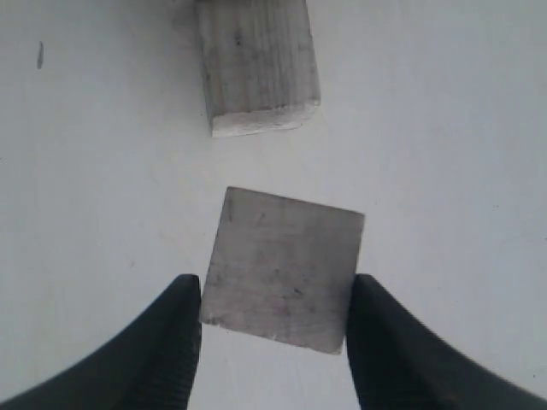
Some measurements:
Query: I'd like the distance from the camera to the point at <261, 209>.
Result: 117 millimeters.
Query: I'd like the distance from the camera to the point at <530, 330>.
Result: 240 millimeters.
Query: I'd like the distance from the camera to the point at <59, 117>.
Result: 217 millimeters.
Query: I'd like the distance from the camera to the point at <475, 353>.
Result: 235 millimeters.
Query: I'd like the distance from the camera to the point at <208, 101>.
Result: 183 millimeters.
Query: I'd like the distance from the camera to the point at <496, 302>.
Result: 239 millimeters.
